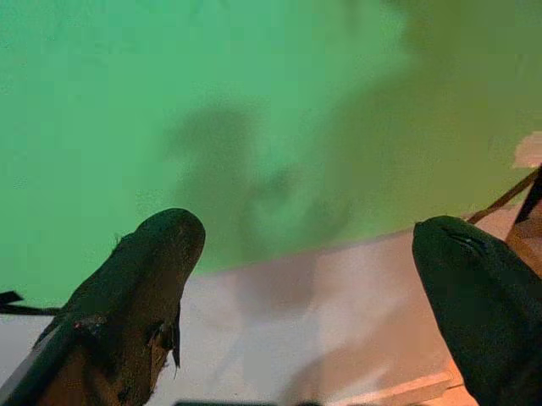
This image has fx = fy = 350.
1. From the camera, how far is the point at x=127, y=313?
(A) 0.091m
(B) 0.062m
B
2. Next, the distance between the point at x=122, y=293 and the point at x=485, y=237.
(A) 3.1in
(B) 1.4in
A
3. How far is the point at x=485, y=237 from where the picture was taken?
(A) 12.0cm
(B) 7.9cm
B
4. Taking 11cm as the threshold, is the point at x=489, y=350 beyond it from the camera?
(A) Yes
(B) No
B
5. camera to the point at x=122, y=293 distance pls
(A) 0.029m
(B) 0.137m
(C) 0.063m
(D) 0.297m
C
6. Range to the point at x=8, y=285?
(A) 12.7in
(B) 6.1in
A
